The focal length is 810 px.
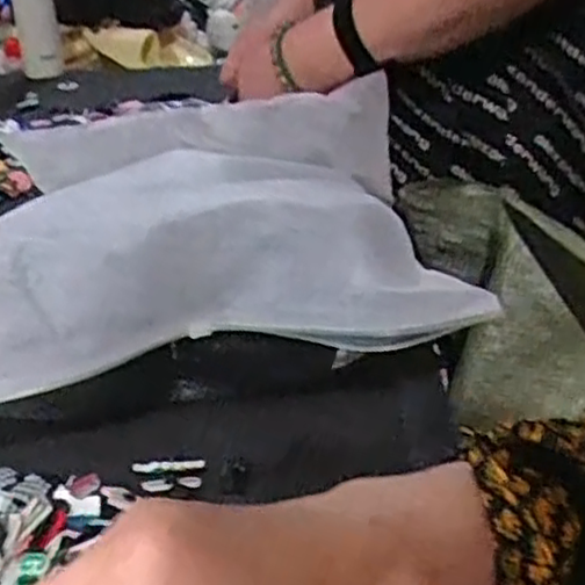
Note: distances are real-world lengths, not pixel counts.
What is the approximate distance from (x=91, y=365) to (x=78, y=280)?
0.044 metres

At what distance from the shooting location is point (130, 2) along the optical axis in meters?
1.832

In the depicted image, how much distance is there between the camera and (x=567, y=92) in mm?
746

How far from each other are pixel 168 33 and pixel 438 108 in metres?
1.288

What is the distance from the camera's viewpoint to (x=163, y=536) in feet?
0.590

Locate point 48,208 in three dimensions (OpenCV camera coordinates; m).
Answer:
(-0.141, -0.048, 0.469)

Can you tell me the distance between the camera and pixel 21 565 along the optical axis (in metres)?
0.357

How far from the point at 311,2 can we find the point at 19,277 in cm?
58.3

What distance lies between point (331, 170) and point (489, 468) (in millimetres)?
444

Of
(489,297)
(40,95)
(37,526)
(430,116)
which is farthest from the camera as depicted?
(40,95)

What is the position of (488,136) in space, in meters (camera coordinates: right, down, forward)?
(0.183, -0.146, 0.767)

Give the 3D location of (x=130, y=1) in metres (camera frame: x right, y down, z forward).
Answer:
(-0.361, -0.648, 1.832)

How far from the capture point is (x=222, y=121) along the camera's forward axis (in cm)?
64.6

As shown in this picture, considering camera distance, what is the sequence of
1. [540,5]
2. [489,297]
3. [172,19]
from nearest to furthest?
1. [489,297]
2. [540,5]
3. [172,19]

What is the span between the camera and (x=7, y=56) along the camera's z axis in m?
1.665

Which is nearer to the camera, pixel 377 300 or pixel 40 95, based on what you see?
pixel 377 300

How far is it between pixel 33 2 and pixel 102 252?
1151 mm

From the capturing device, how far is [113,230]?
0.428 metres

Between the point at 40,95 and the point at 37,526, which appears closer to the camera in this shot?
the point at 37,526

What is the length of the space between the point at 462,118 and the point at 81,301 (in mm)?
476

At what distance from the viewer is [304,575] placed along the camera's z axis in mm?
188

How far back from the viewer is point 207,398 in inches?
20.14

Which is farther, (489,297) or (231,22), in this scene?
(231,22)
